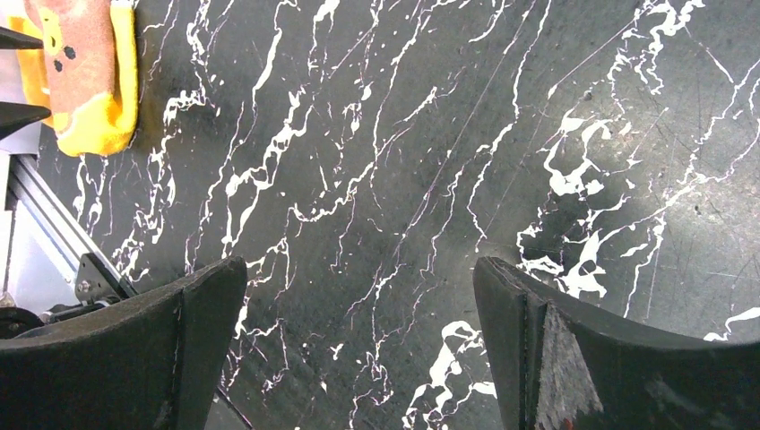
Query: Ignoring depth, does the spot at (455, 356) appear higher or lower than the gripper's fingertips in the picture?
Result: The spot at (455, 356) is lower in the picture.
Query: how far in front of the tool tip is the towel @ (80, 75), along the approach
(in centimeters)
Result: Still 25.6cm.
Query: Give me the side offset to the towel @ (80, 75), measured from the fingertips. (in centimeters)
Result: Maybe 26.9cm to the left.
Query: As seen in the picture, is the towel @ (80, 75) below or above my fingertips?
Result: The towel @ (80, 75) appears above the fingertips in the picture.
